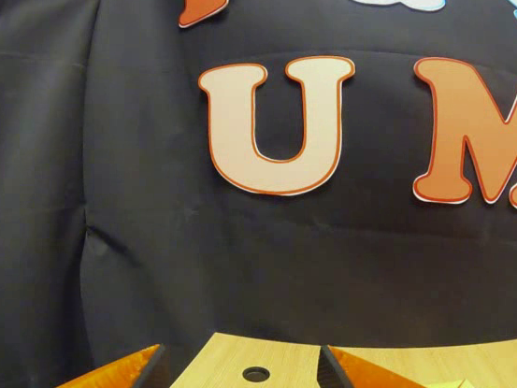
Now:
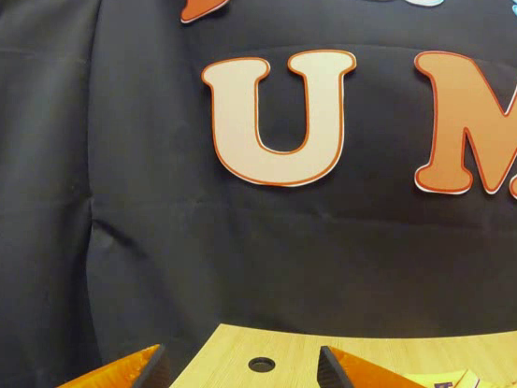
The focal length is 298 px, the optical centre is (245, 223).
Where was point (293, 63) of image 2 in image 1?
[290, 69]
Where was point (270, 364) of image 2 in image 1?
[265, 373]
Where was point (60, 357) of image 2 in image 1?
[53, 364]
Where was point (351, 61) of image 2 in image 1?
[349, 67]
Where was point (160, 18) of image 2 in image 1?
[158, 22]
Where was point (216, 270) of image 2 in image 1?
[211, 278]
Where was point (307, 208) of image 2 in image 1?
[303, 218]
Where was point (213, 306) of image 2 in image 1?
[208, 315]
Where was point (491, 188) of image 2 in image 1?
[490, 197]
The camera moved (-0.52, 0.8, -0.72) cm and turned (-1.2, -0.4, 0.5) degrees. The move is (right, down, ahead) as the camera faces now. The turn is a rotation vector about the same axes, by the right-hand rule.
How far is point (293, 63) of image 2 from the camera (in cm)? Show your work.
In image 1: (290, 69)
Lens distortion: too large to triangulate
Estimated depth: about 53.5 cm
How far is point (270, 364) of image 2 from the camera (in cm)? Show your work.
In image 1: (265, 373)
Lens distortion: too large to triangulate
Estimated depth: about 57.5 cm
